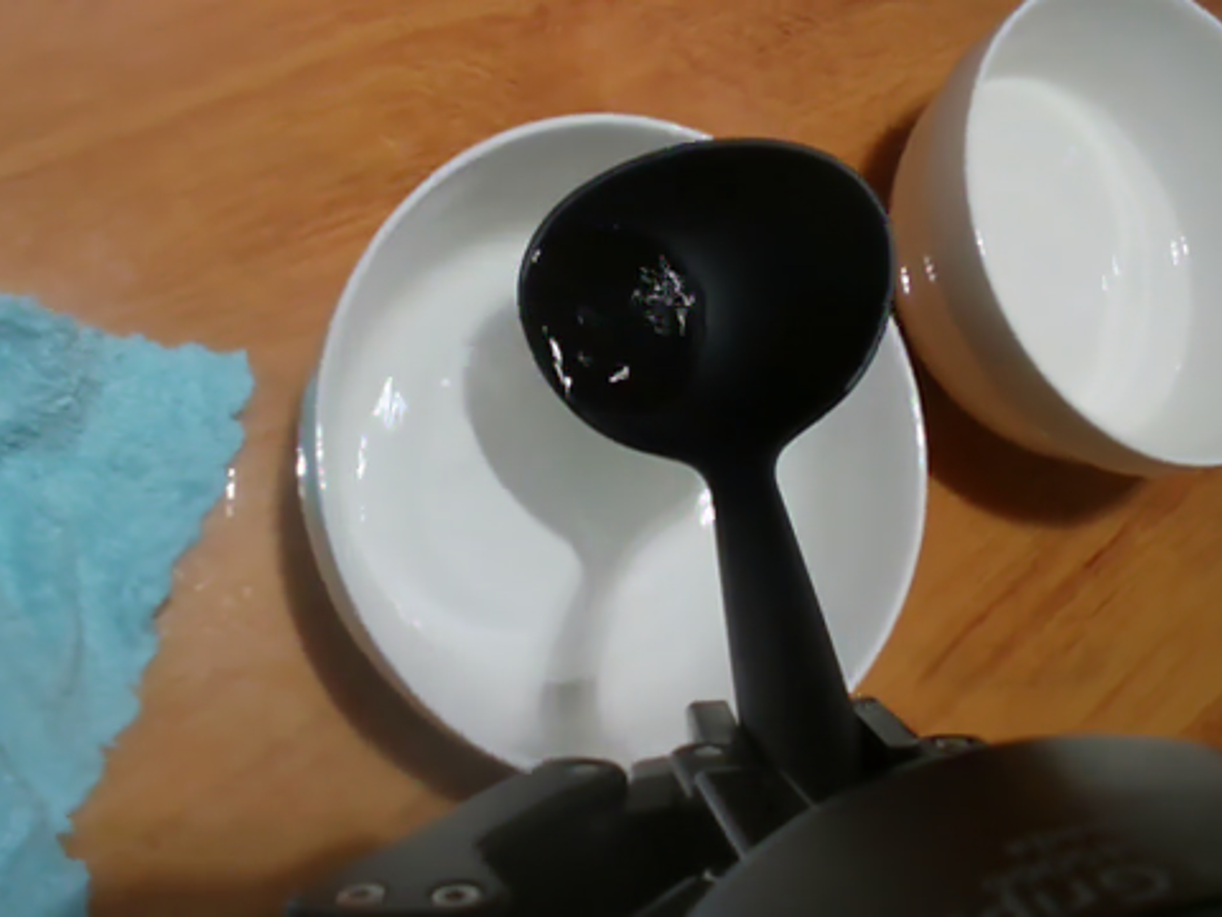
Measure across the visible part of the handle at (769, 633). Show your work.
Real size ≈ 1.4 cm
Edges: (732, 646), (824, 616)
Size in the image = √((824 - 732)² + (646 - 616)²) = 97 px
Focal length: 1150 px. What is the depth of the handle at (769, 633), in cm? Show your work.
Depth = focal length × real size / size in the image = 1150 × 1.4 / 97 = 16.6 cm
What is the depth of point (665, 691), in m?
0.365
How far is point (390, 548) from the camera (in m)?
0.343
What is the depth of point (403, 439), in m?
0.350
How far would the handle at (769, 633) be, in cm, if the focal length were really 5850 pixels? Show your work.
Depth = focal length × real size / size in the image = 5850 × 1.4 / 97 = 84.4 cm
